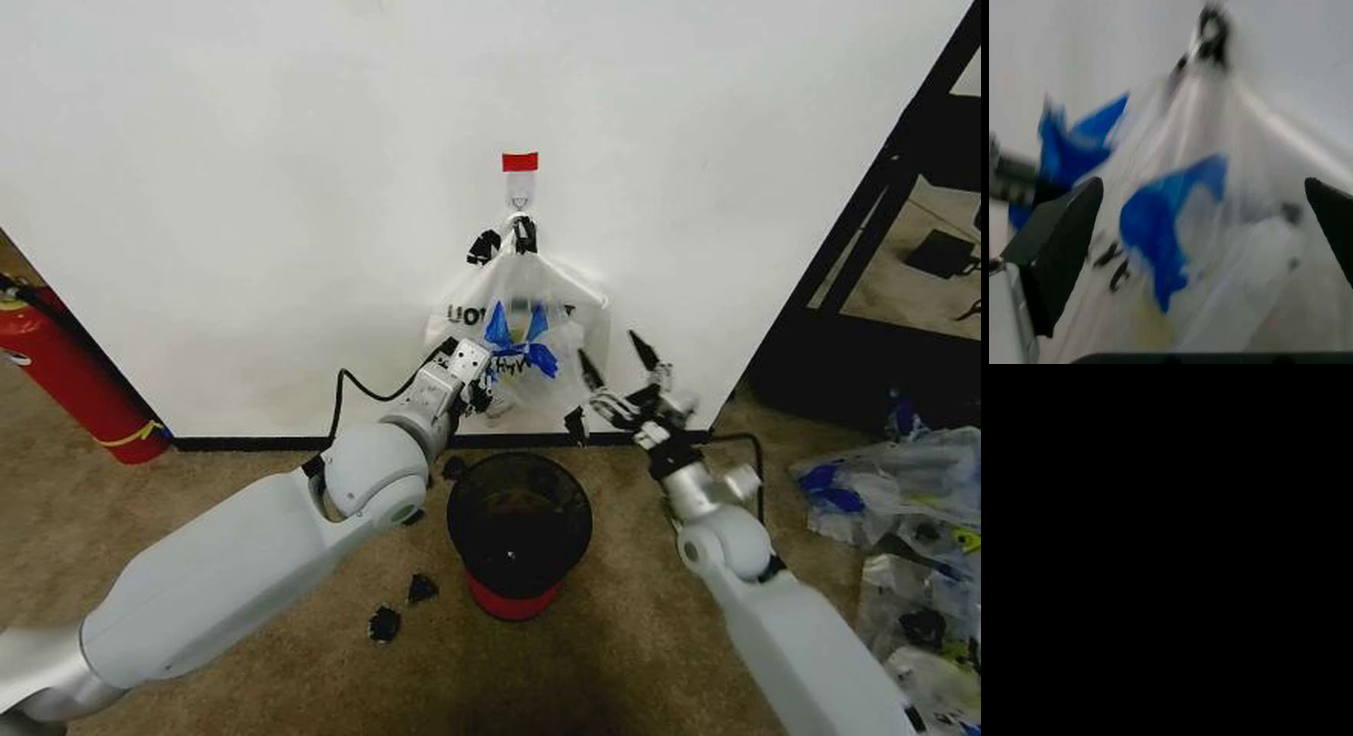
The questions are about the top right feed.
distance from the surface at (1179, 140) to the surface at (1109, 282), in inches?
approx. 7.1 inches

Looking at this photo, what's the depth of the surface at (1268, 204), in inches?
approx. 9.9 inches

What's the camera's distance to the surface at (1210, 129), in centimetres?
approx. 29.1 centimetres

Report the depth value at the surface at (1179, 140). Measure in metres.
approx. 0.306 metres

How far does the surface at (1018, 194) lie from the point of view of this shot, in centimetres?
approx. 18.9 centimetres

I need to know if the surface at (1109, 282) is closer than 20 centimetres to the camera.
no

